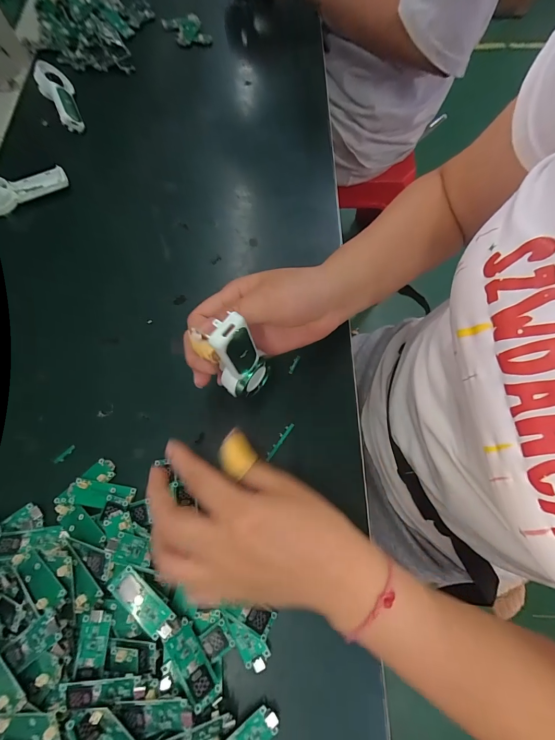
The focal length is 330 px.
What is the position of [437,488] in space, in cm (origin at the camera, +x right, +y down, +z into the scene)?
(14.7, 10.8, 30.1)

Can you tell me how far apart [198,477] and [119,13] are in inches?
24.98

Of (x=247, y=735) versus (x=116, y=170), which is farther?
(x=116, y=170)

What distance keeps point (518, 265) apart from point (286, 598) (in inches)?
8.67

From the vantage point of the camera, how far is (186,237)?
355 mm

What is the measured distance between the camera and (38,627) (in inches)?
8.44

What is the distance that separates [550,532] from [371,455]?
0.231m

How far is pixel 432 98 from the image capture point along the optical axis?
0.567 meters

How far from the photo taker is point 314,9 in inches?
19.02

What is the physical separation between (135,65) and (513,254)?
533 mm

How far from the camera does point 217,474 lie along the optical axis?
8.00 inches

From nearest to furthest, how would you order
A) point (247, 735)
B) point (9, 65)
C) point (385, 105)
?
point (247, 735)
point (9, 65)
point (385, 105)

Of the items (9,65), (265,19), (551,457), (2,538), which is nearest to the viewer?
(551,457)

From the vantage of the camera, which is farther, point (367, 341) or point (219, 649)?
point (367, 341)

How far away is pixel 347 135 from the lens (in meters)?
0.601

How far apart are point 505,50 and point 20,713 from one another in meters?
2.240

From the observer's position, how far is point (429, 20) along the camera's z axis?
1.314 ft

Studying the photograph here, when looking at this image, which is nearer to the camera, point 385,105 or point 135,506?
point 135,506

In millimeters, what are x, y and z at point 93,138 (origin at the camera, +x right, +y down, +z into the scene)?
(-223, -280, 399)

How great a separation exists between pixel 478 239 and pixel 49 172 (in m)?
0.427

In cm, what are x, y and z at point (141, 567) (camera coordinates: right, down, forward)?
(-9.6, 14.0, 23.3)

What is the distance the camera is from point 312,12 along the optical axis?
1.603ft

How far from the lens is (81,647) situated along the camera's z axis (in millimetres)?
218
